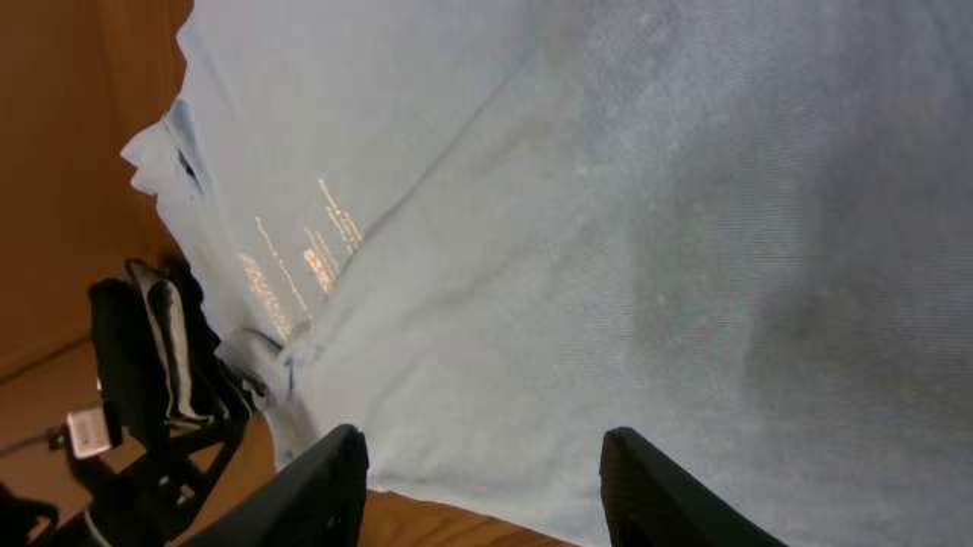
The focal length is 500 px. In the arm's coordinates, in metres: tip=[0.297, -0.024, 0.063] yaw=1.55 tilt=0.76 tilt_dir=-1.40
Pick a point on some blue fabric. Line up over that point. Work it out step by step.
Blue fabric: pixel (639, 227)
Going straight down, the gripper lands at: (660, 292)
Error right in the image ≈ -0.010 m
Error up in the image ≈ 0.018 m
Image right, in the arm's axes = (cos(yaw), sin(yaw)) = (cos(1.55), sin(1.55)) = (0.021, 1.000)
Image up, in the arm's axes = (-sin(yaw), cos(yaw)) = (-1.000, 0.021)
Move = error right × image right + error up × image up = -0.010 × (0.021, 1.000) + 0.018 × (-1.000, 0.021) = (-0.018, -0.010) m
Goal = tip + move = (0.297, -0.024) + (-0.018, -0.010) = (0.279, -0.034) m
Distance to move = √((-0.018)² + (-0.010)²) = 0.021 m
Lined up to begin with (within 0.02 m)? 0.021 ≥ 0.02, so no
